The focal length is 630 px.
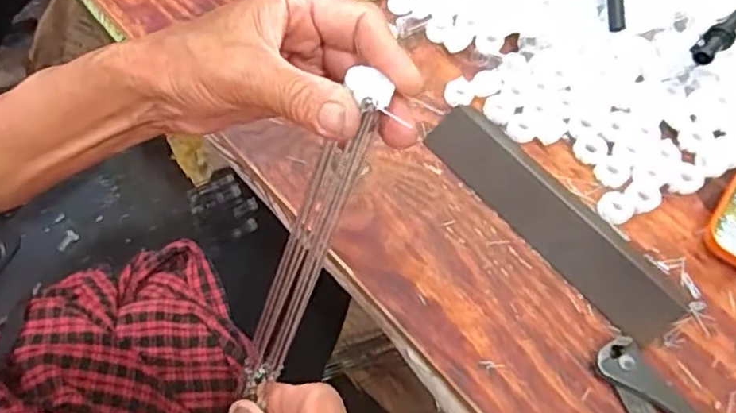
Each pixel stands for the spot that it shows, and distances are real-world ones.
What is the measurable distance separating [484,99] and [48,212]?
1016 millimetres

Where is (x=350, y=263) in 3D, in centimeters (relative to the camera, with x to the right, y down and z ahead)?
(-1.4, 3.7, 43.5)

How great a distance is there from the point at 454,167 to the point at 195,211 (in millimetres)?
760

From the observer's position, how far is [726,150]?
0.501 metres

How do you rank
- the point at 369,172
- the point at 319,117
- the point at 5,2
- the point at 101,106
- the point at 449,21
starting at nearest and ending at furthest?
the point at 319,117, the point at 101,106, the point at 369,172, the point at 449,21, the point at 5,2

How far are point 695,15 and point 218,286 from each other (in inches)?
18.57

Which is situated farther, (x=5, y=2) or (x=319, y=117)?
(x=5, y=2)

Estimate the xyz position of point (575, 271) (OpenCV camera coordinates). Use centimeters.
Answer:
(13.5, 4.1, 44.9)

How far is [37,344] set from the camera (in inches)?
19.69

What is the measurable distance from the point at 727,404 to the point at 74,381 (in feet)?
1.484

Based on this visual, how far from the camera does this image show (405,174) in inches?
18.68

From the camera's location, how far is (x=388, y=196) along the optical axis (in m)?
0.464

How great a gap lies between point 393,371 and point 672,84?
2.450ft

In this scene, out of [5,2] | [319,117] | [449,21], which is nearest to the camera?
[319,117]

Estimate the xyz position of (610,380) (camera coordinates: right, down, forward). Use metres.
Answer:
(0.143, 0.103, 0.417)

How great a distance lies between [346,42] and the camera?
292 millimetres

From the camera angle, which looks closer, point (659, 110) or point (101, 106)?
point (101, 106)

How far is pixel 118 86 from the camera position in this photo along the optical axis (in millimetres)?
297

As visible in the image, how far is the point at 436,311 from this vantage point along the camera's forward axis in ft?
1.410

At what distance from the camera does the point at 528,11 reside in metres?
0.533

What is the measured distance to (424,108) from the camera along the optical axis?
500mm

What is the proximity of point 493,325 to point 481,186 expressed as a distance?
0.100 metres

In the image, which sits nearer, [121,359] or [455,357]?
[455,357]
